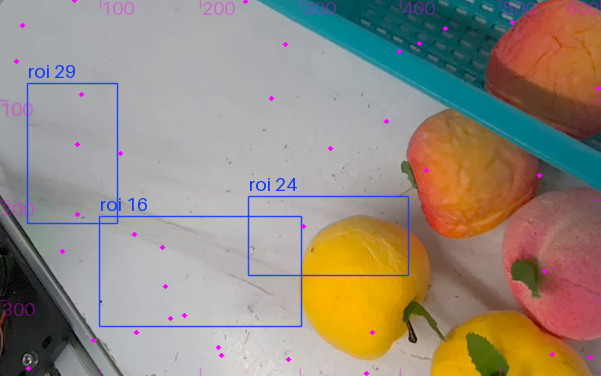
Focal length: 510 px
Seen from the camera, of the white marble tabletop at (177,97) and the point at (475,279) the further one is the white marble tabletop at (177,97).
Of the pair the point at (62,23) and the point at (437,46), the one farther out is the point at (62,23).
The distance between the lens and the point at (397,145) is 35.9 centimeters.
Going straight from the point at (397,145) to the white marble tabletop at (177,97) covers 20.0 centimeters.
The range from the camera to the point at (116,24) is 50.1 centimeters.
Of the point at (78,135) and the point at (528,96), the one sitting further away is the point at (78,135).
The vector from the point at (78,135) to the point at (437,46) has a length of 32.7 centimeters.
